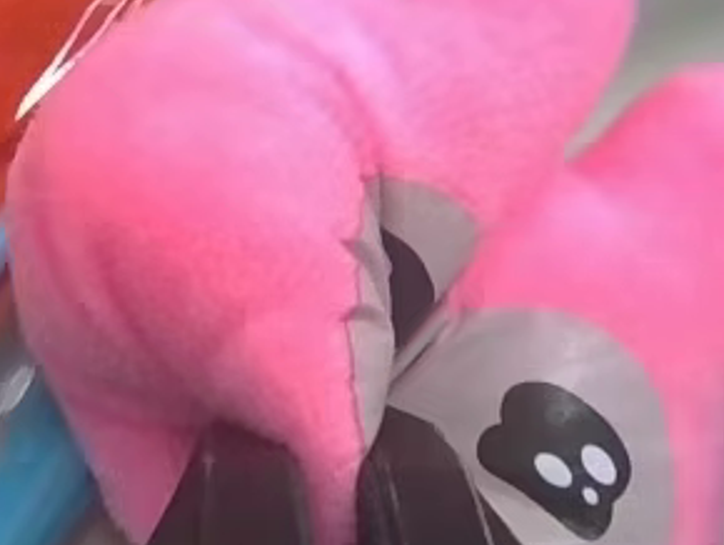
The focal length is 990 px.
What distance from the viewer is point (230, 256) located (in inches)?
3.30

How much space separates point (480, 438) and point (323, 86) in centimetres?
3.9

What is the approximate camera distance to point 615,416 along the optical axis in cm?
11.2

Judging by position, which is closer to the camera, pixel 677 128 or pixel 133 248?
pixel 133 248

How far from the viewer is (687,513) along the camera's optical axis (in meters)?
0.114

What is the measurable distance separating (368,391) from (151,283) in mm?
21

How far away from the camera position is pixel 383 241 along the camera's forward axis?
0.099m

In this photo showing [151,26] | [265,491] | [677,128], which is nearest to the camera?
[265,491]

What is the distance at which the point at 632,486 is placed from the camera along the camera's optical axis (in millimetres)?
109

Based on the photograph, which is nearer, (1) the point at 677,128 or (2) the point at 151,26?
(2) the point at 151,26

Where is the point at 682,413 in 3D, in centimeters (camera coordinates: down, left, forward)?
(1.7, -3.7, 12.0)

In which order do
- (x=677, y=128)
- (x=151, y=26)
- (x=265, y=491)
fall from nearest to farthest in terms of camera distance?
(x=265, y=491) → (x=151, y=26) → (x=677, y=128)

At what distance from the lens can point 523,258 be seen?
118 mm

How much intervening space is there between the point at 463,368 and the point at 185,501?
0.140 ft

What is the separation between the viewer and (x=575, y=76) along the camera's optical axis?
0.387 feet

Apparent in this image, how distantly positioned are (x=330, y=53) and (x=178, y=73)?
0.051 feet

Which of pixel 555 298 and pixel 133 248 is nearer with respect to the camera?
pixel 133 248

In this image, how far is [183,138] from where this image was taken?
0.090m

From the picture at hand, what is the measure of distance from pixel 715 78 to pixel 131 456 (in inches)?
4.18

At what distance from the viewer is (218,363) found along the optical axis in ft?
0.270

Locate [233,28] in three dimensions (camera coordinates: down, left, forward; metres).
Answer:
(-0.025, 0.013, 0.101)

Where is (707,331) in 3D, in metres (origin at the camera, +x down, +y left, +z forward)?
(0.008, -0.043, 0.128)
